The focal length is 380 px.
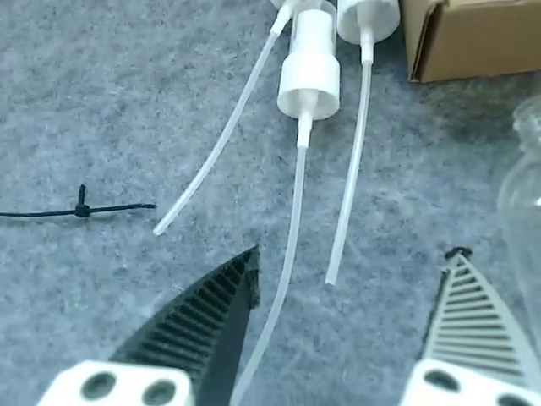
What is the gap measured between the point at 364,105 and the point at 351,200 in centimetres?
3.8

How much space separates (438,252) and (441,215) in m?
0.013

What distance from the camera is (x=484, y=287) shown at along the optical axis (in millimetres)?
101

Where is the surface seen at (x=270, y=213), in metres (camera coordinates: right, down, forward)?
(0.000, 0.005, 0.146)

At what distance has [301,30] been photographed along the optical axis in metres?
0.144

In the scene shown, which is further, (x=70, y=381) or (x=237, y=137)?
(x=237, y=137)

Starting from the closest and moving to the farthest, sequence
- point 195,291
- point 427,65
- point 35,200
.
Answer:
point 195,291
point 427,65
point 35,200

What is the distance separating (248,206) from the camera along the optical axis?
149mm

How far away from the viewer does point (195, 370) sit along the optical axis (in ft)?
0.277

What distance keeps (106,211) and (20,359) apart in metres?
0.069

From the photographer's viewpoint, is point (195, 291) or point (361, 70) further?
point (361, 70)

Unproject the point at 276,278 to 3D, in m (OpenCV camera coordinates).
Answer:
(0.003, 0.028, 0.140)

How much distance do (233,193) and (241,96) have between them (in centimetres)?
4.2

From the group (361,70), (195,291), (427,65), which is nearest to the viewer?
(195,291)

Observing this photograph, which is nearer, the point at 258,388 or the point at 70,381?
the point at 70,381

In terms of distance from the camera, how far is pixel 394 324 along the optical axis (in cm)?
12.9

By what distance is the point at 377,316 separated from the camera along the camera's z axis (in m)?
0.130

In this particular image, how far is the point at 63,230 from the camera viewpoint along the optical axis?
0.540ft

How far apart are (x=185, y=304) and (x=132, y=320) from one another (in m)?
0.058

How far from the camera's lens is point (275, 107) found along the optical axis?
0.155 metres

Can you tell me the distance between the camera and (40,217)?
0.553ft

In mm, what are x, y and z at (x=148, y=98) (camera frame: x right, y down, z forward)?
(-54, -46, 170)
